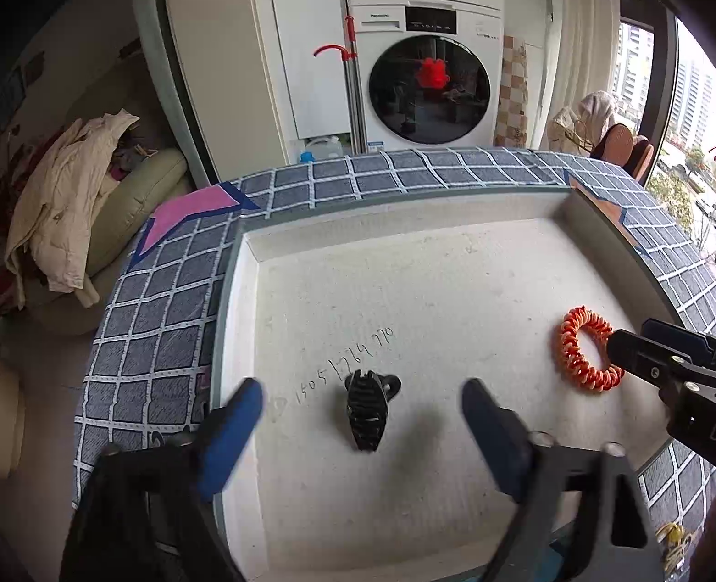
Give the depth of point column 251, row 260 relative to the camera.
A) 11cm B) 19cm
B)
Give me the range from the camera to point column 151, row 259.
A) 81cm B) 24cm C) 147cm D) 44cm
B)
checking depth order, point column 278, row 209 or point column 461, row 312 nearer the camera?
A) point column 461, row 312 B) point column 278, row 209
A)
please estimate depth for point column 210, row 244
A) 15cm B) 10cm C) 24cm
C)
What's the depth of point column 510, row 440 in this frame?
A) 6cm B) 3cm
A)
